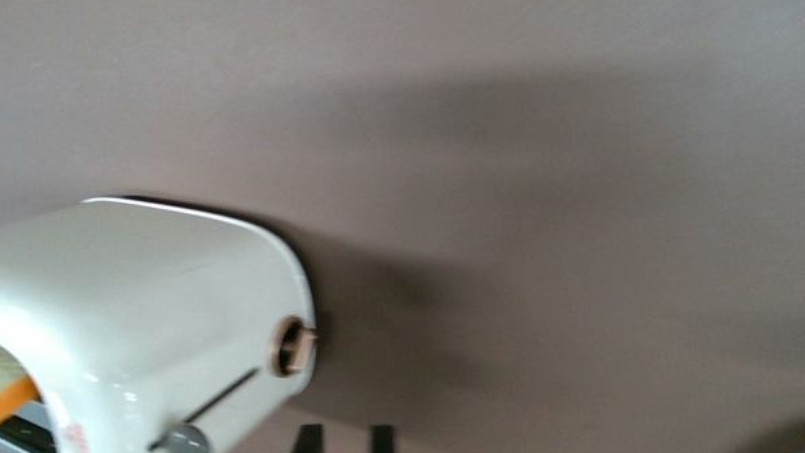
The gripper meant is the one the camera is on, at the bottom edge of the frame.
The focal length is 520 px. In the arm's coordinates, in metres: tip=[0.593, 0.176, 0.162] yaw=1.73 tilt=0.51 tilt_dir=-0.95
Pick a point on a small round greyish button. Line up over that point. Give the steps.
Small round greyish button: at (186, 444)
Where the gripper would land: (494, 266)
Offset right in the image ≈ -0.100 m
Offset up in the image ≈ -0.052 m
Image right, in the arm's axes = (cos(yaw), sin(yaw)) = (cos(1.73), sin(1.73)) = (-0.159, 0.987)
Image up, in the arm's axes = (-sin(yaw), cos(yaw)) = (-0.987, -0.159)
Move = offset right × image right + offset up × image up = -0.100 × (-0.159, 0.987) + (-0.052) × (-0.987, -0.159) = (0.067, -0.090) m
Target = tip + move = (0.593, 0.176) + (0.067, -0.090) = (0.660, 0.086) m
Distance to move = √(0.067² + (-0.090)²) = 0.112 m
Lined up before the move (within 0.02 m)? 0.112 ≥ 0.02, so no
